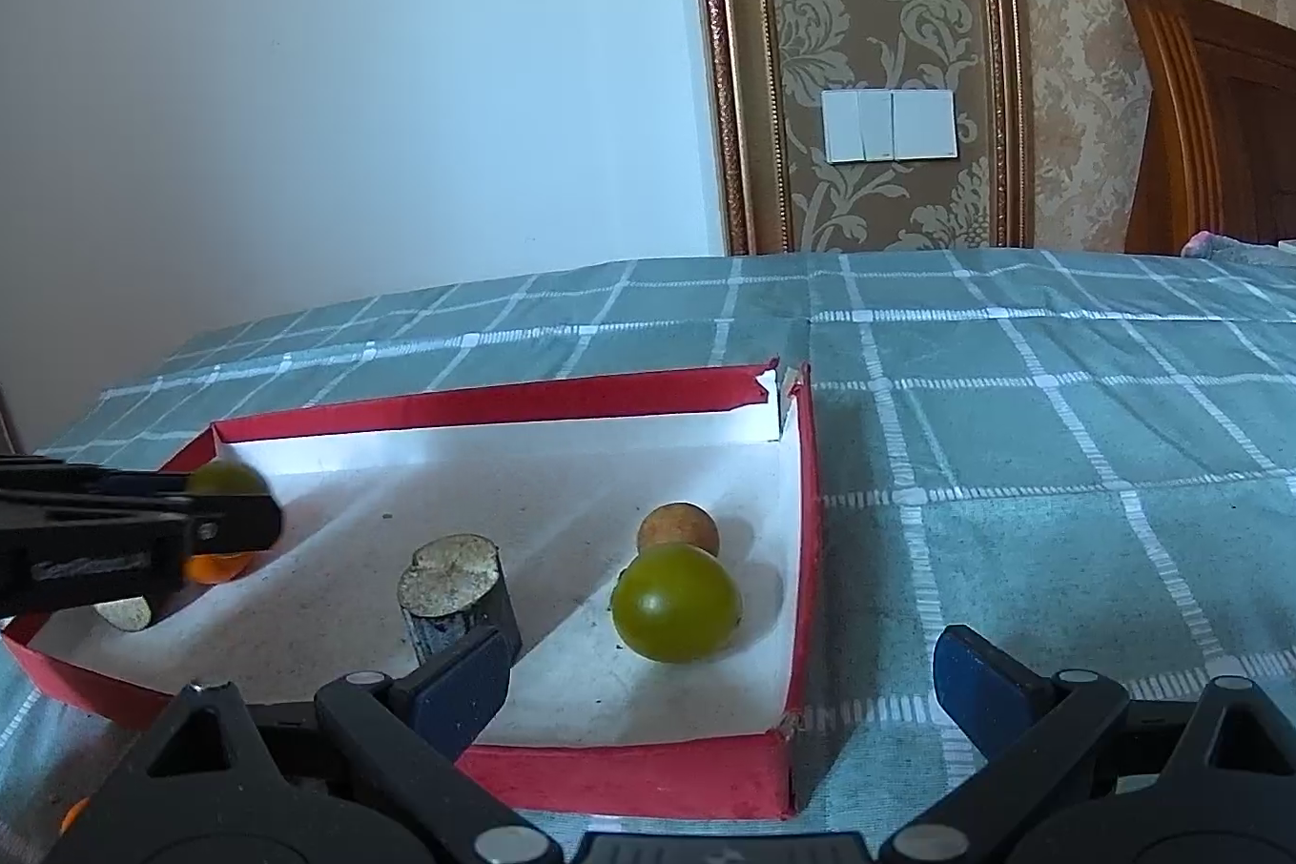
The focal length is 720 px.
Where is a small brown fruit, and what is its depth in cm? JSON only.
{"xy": [668, 524], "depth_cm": 22.4}
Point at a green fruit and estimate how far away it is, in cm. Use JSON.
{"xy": [673, 606], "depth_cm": 18.8}
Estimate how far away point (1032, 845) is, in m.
0.053
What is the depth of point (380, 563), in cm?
25.5
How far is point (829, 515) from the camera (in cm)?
26.3
